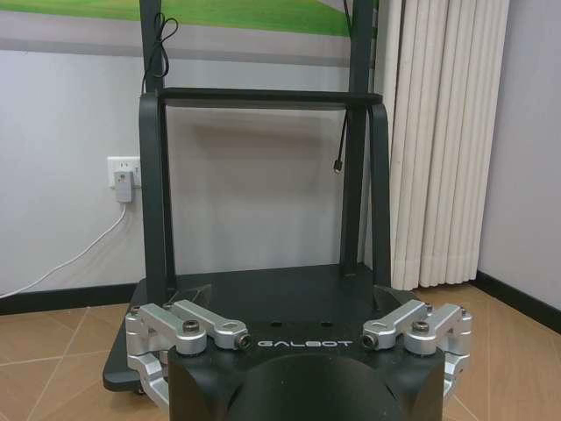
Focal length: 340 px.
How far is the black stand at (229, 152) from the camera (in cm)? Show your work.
Physical size ≈ 54.9 cm
Endpoints: (141, 156), (387, 147)
Apparent size = √((387 − 141)² + (156 − 147)²) = 246 px
Distance from the camera = focal length × physical size / apparent size = 340 × 54.9 / 246 = 75.9 cm
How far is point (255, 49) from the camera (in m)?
0.95
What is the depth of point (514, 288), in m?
1.01
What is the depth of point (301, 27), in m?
0.96
